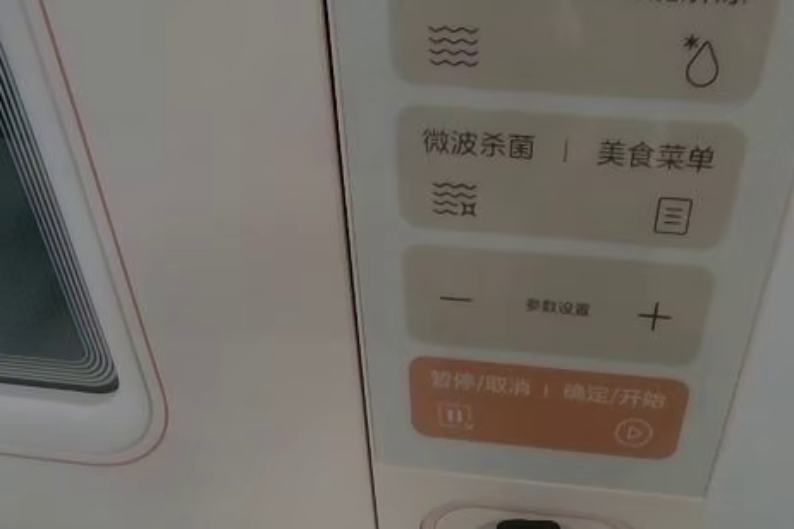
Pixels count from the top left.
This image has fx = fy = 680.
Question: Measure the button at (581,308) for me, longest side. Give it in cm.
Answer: 6 centimetres

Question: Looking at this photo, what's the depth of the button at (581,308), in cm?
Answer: 13 centimetres

